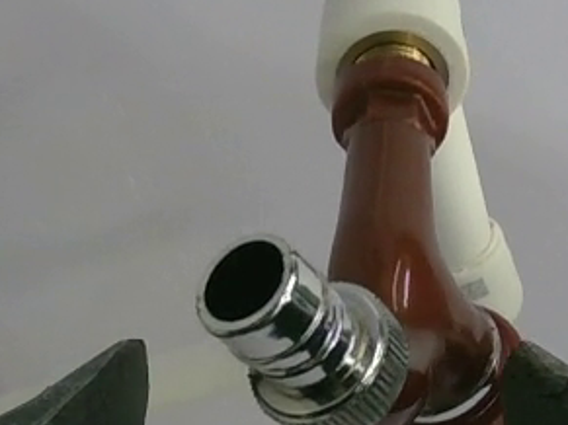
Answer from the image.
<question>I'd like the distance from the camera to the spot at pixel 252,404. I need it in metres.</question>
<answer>0.58 m</answer>
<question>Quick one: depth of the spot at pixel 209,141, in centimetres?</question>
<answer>53 cm</answer>
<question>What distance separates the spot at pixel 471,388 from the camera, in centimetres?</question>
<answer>14 cm</answer>
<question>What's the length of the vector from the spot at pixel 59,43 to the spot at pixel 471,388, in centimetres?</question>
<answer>44 cm</answer>
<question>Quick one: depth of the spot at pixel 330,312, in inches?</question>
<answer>4 in</answer>
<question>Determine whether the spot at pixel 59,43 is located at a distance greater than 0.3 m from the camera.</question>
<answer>yep</answer>
